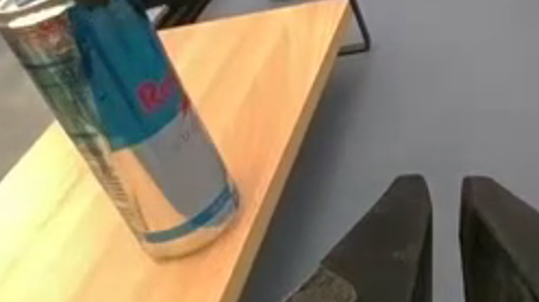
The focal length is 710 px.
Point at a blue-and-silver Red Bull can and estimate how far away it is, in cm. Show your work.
Position in the image: (90, 48)
Edges: (71, 138), (175, 70)
Size in the image = √((175 − 71)² + (138 − 70)²) = 124 px
True size ≈ 5.2 cm
Depth = focal length × true size ÷ size in the image = 710 × 5.2 ÷ 124 = 29.8 cm
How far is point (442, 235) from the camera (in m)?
0.356
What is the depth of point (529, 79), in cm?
45.0
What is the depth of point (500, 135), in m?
0.412
